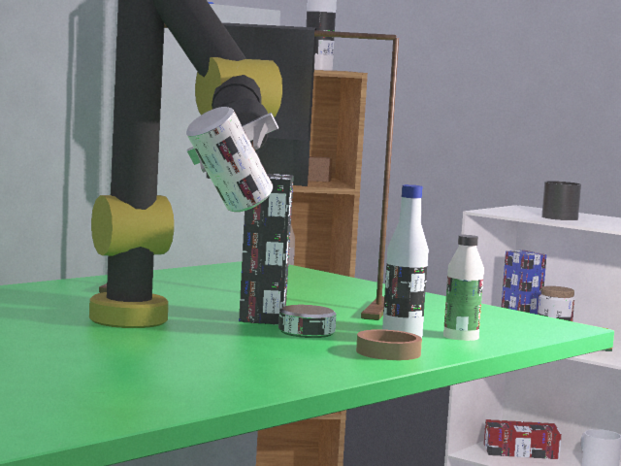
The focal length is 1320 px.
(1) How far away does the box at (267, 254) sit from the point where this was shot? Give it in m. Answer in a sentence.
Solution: That's 2.01 meters.
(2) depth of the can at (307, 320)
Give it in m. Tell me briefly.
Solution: Close to 1.94 meters.
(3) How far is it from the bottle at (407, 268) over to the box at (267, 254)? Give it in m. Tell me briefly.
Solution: Around 0.23 meters, point to point.
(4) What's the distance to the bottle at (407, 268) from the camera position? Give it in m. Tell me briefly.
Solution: About 1.92 meters from the camera.
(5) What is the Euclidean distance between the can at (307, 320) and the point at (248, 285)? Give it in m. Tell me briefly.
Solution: About 0.13 meters apart.
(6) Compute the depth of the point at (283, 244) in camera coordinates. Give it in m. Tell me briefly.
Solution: Roughly 2.01 meters from the viewpoint.
